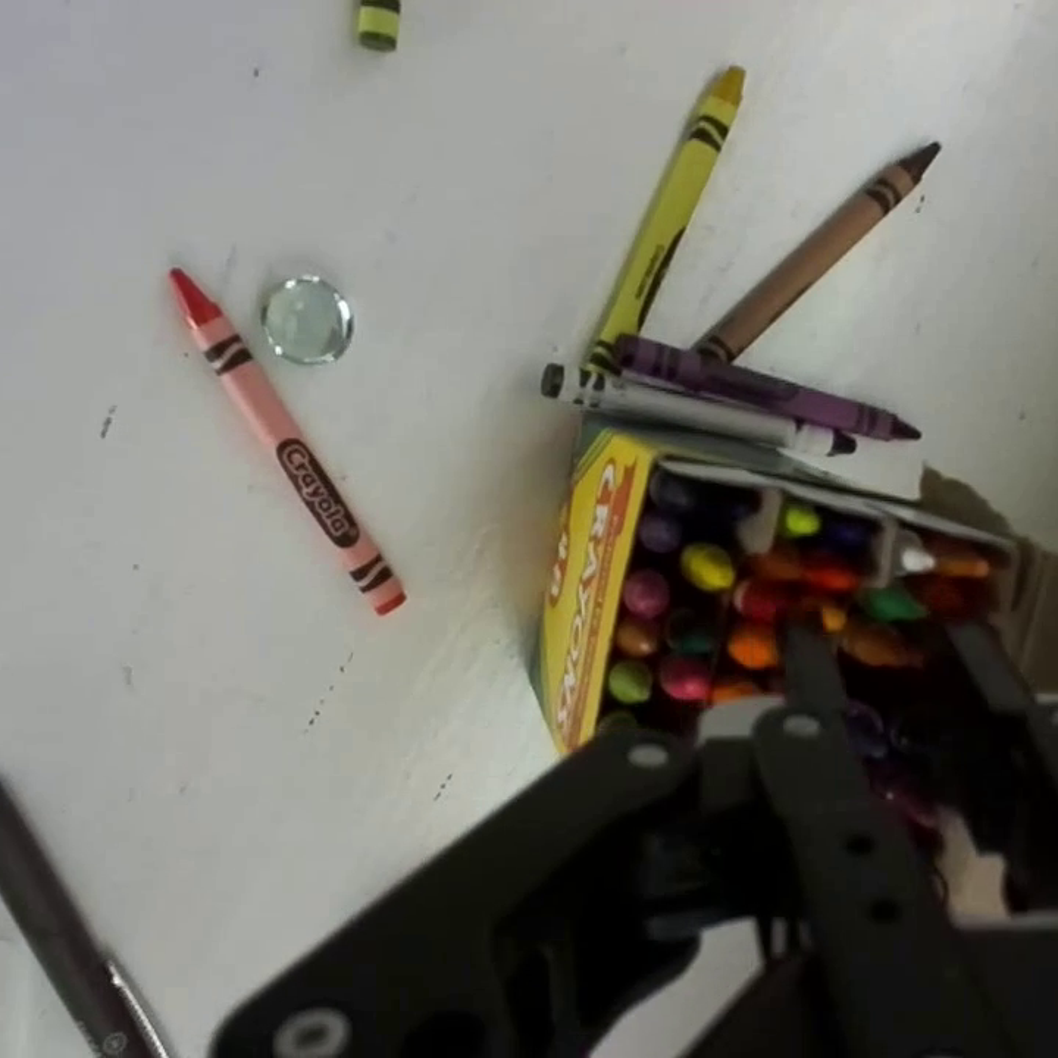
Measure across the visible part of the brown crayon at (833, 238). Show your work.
Real span: about 8.1 cm
Endpoints: (710, 355), (933, 143)
Span in pixels = sqrt((933 - 710)^2 + (355 - 143)^2) = 308 px
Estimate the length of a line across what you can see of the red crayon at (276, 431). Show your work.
Real span: about 9.1 cm
Endpoints: (172, 271), (392, 608)
Span in pixels = sqrt((392 - 172)^2 + (608 - 271)^2) = 402 px
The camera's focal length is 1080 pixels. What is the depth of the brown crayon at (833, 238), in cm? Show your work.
Distance = focal length * real span / span in pixels = 1080 * 8.1 / 308 = 28.4 cm
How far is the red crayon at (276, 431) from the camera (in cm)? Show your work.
Distance = focal length * real span / span in pixels = 1080 * 9.1 / 402 = 24.4 cm
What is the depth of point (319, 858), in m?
0.280
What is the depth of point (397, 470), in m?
0.264
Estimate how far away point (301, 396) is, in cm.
25.4
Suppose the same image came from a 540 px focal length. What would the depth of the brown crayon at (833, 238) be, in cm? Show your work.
Distance = focal length * real span / span in pixels = 540 * 8.1 / 308 = 14.2 cm
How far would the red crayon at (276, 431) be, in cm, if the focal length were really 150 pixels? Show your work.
Distance = focal length * real span / span in pixels = 150 * 9.1 / 402 = 3.4 cm
